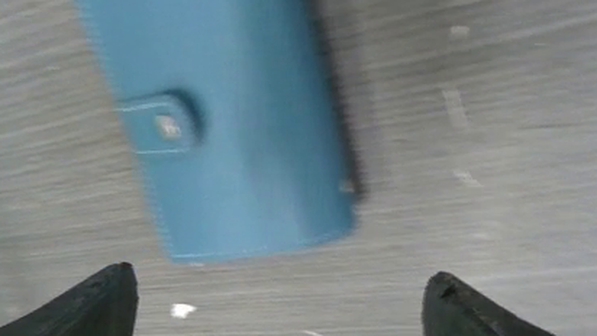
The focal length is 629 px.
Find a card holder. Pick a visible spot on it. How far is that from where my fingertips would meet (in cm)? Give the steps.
Where the fingertips would meet: pixel (276, 281), depth ≈ 14.9 cm
Card holder: pixel (226, 96), depth ≈ 20.1 cm
Forward = object depth - fingertip depth = 20.1 - 14.9 = 5.2 cm
Right of the fingertips ≈ -1.7 cm
Down from the fingertips ≈ -5.3 cm
Straight-line distance = √(forward² + right² + down²) = √(5.2² + (-1.7)² + (-5.3)²) = 7.6 cm
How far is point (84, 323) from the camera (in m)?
0.113
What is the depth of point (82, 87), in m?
0.260
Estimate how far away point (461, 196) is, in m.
0.224
